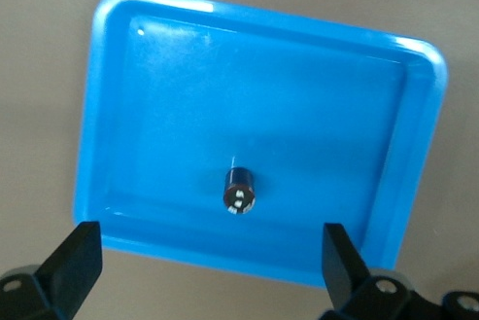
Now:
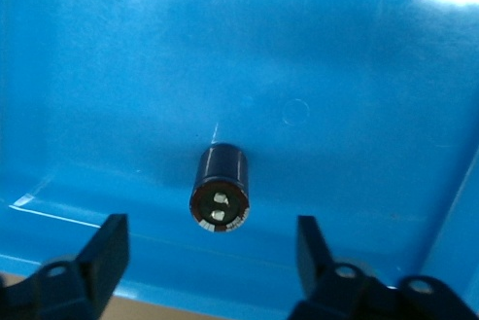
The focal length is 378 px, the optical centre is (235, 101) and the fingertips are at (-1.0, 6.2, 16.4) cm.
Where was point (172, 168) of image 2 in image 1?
[209, 183]
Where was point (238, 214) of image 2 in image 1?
[249, 202]
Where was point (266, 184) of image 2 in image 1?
[265, 189]
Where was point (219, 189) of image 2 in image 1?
[238, 188]
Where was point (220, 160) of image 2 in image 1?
[237, 174]
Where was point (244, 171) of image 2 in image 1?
[251, 180]
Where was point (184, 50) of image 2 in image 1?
[215, 115]
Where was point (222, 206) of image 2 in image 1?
[240, 198]
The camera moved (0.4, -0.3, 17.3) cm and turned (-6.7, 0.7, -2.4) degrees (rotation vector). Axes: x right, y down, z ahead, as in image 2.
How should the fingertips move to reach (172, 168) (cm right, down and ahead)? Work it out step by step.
Match in image 1: (209, 183)
Lens distortion: small
With the camera's turn undone = (209, 183) rotated by (6.7, -0.7, 2.4) degrees = (202, 137)
Parallax in y = 137 − 168 = -31 px
Pixels from centre = 137 − 101 = 36 px
Depth = (focal length × move down − pixels from centre × move ahead) / parallax = (378 × (-0.3) − 36 × 17.3) / (-31) = (-113.4 − 622.8) / (-31) = -736.2 / (-31) = 23.7 cm
Right of the camera = (x − centre x) × depth / focal length = (172 − 235) × 23.7 / 378 = -3.9 cm
Down from the camera = (y − centre y) × depth / focal length = (168 − 101) × 23.7 / 378 = 4.2 cm
Offset = (right, down, depth) − fingertips = (-3.9, 4.2, 23.7) − (-1.0, 6.2, 16.4) = (-2.9, -2.0, 7.3) cm
Would the fingertips close on that exact spot? no
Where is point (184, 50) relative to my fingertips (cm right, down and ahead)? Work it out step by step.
Match in image 1: (215, 115)
Lens distortion: small
With the camera's turn undone = (215, 115) rotated by (6.7, -0.7, 2.4) degrees = (211, 70)
Parallax in x = 211 − 184 = 27 px
Pixels from centre = 211 − 235 = -24 px
Depth = (focal length × move right − pixels from centre × move ahead) / parallax = (378 × 0.4 − (-24) × 17.3) / 27 = (151.2 − (-415.2)) / 27 = 566.4 / 27 = 21.0 cm
Right of the camera = (x − centre x) × depth / focal length = (184 − 235) × 21.0 / 378 = -2.8 cm
Down from the camera = (y − centre y) × depth / focal length = (50 − 101) × 21.0 / 378 = -2.8 cm
Offset = (right, down, depth) − fingertips = (-2.8, -2.8, 21.0) − (-1.0, 6.2, 16.4) = (-1.8, -9.0, 4.6) cm
Would the fingertips close on that exact spot? no
